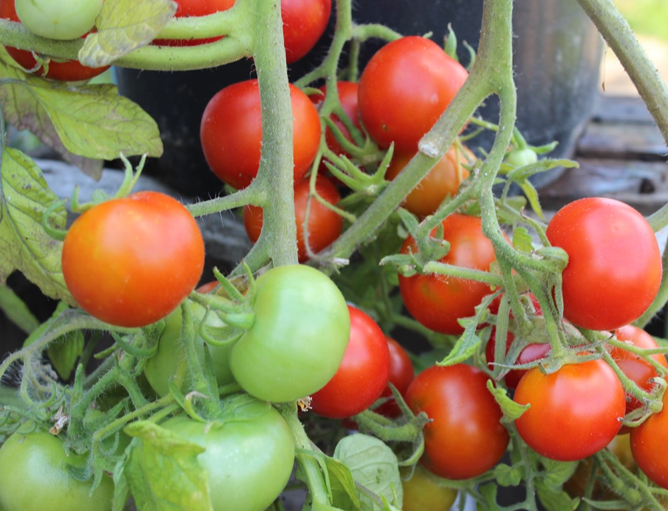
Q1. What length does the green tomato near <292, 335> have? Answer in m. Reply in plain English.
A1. Roughly 0.051 m at its longest.

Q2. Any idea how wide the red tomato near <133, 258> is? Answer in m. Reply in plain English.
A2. Probably around 0.050 m.

